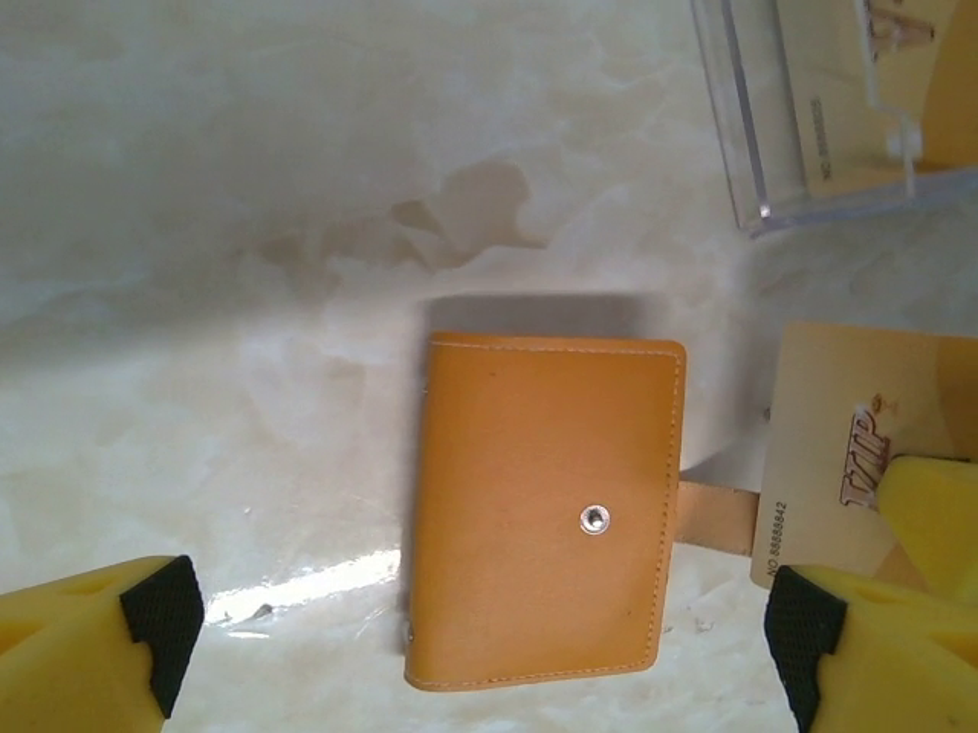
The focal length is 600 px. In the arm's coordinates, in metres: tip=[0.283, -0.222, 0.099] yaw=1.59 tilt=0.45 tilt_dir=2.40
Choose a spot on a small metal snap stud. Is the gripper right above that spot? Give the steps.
Small metal snap stud: pixel (596, 518)
Going straight down, the gripper lands at: (390, 451)
Offset right in the image ≈ 0.056 m
Offset up in the image ≈ -0.019 m
Image right, in the arm's axes = (cos(yaw), sin(yaw)) = (cos(1.59), sin(1.59)) = (-0.019, 1.000)
Image up, in the arm's axes = (-sin(yaw), cos(yaw)) = (-1.000, -0.019)
Move = offset right × image right + offset up × image up = 0.056 × (-0.019, 1.000) + (-0.019) × (-1.000, -0.019) = (0.018, 0.056) m
New position = tip + move = (0.283, -0.222) + (0.018, 0.056) = (0.301, -0.166) m
Distance to move = √(0.018² + 0.056²) = 0.059 m
Lined up (within 0.02 m)? 0.059 ≥ 0.02, so no
